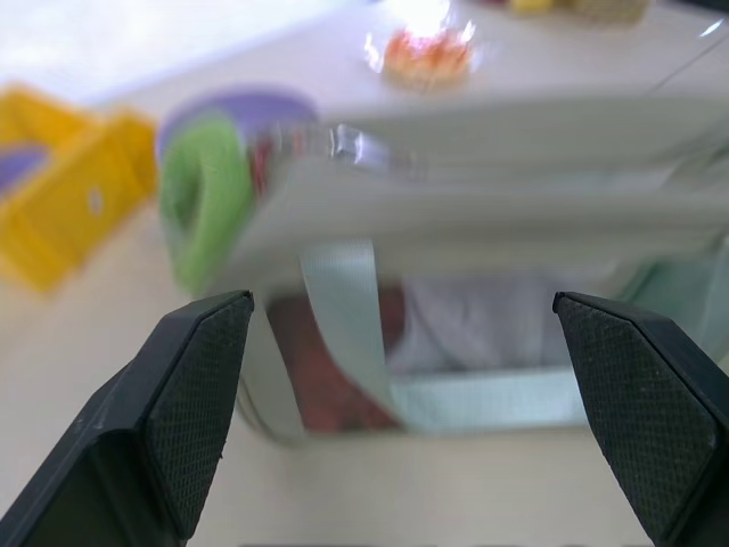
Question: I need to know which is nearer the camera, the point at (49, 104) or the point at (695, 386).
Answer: the point at (695, 386)

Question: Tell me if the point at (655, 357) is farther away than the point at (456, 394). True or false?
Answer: false

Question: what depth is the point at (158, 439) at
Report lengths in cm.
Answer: 6.1 cm

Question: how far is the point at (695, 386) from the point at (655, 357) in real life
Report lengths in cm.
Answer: 0.8 cm

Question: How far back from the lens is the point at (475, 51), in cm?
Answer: 55.6 cm

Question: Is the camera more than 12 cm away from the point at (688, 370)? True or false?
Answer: false

